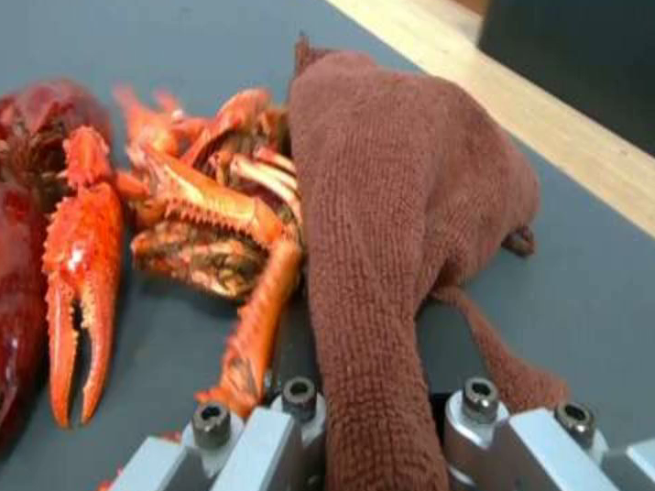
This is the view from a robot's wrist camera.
In this picture, how far from the camera is the point at (543, 125), in inches? Use a full sentence.

From the look of it, the point at (543, 125) is 12.3 inches from the camera.

Depth reading at the spot at pixel (187, 195), in inches? Use a full sentence.

Relative to the camera, the spot at pixel (187, 195) sits at a depth of 6.0 inches.

how far away is the point at (627, 300) from the camera in this shot
Report lengths in inches. Use a full sentence.

The camera sees the point at (627, 300) at a depth of 7.4 inches.

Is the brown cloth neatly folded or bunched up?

The brown cloth is bunched up.

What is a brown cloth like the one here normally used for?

wiping or drying things

For the point at (128, 323) and the point at (520, 223), whose distance to the camera is larger? Use a full sentence.

Of the two, the point at (128, 323) and the point at (520, 223), the farther is the point at (520, 223).

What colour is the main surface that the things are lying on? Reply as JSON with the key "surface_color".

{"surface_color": "dark grey"}

